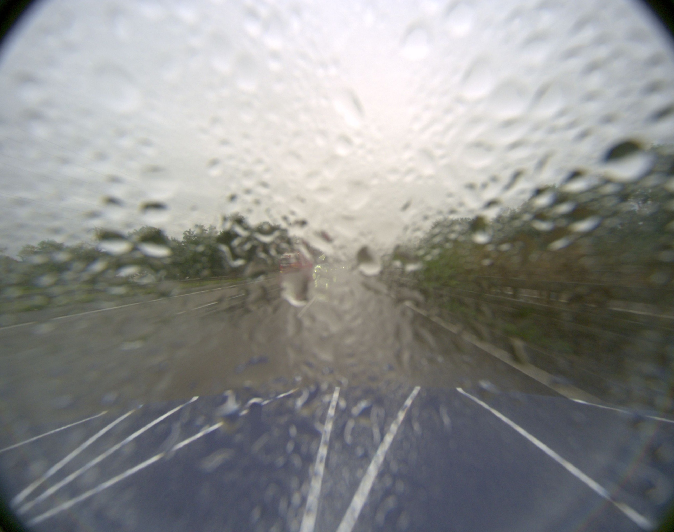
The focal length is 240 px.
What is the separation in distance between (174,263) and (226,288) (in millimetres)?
26365

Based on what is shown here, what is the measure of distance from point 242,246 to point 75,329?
4935 centimetres

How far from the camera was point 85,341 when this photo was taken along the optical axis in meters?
5.72

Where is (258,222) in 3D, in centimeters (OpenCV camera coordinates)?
(-2382, -1384, 7055)

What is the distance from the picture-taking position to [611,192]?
2653 cm

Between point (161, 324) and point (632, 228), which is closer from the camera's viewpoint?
point (161, 324)

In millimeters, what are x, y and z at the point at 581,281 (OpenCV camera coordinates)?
(4129, 221, 4021)

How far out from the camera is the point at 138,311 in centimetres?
991

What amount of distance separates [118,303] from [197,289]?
7.28 metres

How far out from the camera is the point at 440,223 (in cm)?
7994

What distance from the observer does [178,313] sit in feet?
29.6

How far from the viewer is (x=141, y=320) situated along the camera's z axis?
8.00 meters

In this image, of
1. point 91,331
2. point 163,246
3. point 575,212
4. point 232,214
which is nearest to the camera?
point 91,331

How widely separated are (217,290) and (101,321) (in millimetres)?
10866

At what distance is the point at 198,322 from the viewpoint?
7.46m

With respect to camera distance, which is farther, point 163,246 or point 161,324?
point 163,246

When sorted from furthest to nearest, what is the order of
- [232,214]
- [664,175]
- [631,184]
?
[232,214], [631,184], [664,175]

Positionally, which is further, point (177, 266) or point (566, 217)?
point (177, 266)

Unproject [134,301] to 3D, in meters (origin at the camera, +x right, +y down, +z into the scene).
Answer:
(-11.52, 1.84, 13.37)

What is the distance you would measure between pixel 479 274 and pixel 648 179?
3045 cm

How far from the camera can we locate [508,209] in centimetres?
4690

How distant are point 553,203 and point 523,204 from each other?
6.55 m

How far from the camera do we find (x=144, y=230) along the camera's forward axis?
62.4 meters
